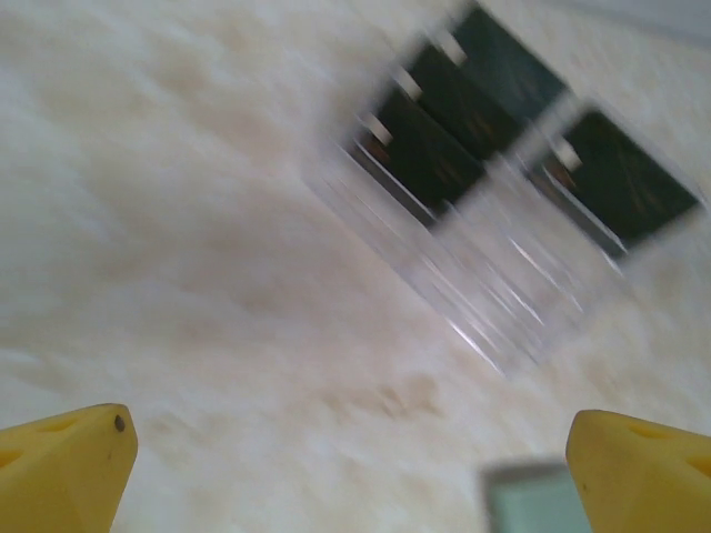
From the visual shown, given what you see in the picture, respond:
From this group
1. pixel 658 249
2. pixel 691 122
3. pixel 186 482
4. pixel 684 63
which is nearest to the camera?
pixel 186 482

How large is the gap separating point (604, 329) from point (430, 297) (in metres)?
0.15

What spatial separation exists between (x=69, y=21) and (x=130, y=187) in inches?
5.57

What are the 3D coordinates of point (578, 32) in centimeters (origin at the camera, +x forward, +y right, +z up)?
(47.9, 25.5, 26.4)

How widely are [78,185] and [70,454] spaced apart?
24.3 cm

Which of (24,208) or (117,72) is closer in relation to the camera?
(24,208)

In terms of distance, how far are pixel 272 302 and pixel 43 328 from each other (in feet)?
0.41

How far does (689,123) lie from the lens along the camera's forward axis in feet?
1.56

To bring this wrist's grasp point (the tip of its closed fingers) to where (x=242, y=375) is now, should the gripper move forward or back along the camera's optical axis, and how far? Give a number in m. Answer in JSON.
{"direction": "forward", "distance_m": 0.161}

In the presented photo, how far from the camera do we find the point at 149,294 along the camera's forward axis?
0.26 meters

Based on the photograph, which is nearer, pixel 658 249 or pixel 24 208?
pixel 24 208

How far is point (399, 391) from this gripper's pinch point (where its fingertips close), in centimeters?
19.1

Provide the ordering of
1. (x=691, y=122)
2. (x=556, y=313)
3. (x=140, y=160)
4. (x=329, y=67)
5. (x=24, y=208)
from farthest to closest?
(x=691, y=122) > (x=329, y=67) > (x=556, y=313) > (x=140, y=160) > (x=24, y=208)

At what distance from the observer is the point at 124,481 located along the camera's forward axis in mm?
92

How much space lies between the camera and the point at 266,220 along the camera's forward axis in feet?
0.97

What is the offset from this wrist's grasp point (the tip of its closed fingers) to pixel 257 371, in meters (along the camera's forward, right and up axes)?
(0.164, -0.055, -0.026)

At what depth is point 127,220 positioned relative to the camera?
269 mm

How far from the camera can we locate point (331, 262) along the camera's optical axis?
11.69 inches

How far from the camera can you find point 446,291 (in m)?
0.31

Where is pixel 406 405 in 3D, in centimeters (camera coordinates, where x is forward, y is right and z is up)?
(27.5, 3.7, -8.6)

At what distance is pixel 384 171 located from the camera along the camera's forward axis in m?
0.29

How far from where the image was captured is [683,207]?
0.24m

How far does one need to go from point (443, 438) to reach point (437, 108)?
0.21 metres

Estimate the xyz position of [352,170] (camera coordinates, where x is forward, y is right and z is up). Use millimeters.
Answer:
(329, 3, 75)

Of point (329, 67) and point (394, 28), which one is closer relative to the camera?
point (329, 67)

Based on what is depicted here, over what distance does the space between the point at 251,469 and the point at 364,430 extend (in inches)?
2.71

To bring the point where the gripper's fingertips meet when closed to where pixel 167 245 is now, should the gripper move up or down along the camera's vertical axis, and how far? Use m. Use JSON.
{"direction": "up", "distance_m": 0.049}
